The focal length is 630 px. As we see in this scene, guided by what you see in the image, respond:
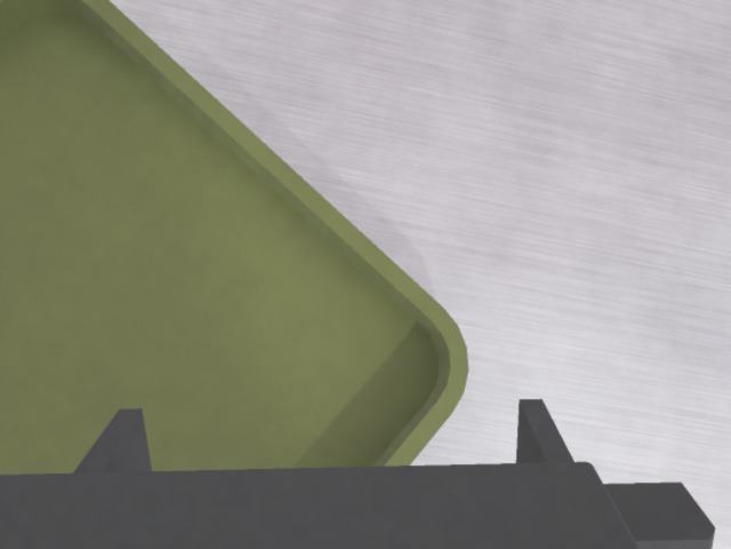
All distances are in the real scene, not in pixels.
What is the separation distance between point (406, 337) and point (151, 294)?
0.318 ft

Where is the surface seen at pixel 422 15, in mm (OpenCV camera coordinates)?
(25, -113, 278)

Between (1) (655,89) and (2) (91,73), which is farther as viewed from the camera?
(1) (655,89)

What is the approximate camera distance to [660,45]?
0.295m

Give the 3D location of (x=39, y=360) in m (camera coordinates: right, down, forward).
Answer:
(-0.115, 0.030, 0.223)

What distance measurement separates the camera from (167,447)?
0.224 meters

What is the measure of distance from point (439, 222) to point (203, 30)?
0.125 metres

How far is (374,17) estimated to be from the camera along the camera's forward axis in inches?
10.78

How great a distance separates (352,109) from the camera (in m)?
0.264

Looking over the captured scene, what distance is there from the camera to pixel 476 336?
0.254m

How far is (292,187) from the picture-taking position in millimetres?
234

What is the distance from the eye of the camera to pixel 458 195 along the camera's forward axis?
26.4 centimetres

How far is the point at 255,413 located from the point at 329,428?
28mm

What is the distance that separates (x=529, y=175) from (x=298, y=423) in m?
0.141

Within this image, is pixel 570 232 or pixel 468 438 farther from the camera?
pixel 570 232

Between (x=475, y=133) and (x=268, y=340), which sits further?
(x=475, y=133)

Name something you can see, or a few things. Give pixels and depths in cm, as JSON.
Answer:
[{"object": "tray", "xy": [187, 275], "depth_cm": 23.7}]

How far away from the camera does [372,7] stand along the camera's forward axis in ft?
0.901
